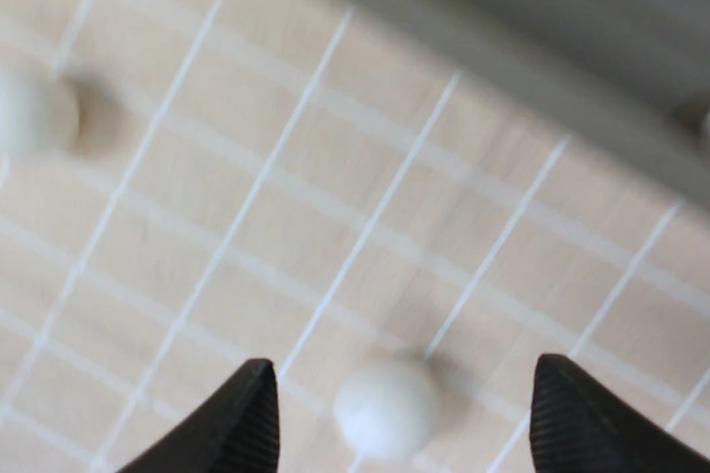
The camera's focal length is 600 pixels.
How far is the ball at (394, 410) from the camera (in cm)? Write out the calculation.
Actual size ≈ 4.3 cm
Edge pixels: (334, 410), (440, 410)
Apparent size = 440 - 334 = 106 px
Depth = focal length × actual size / apparent size = 600 × 4.3 / 106 = 24.3 cm
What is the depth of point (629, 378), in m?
0.242
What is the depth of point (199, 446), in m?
0.084
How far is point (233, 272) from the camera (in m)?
0.254
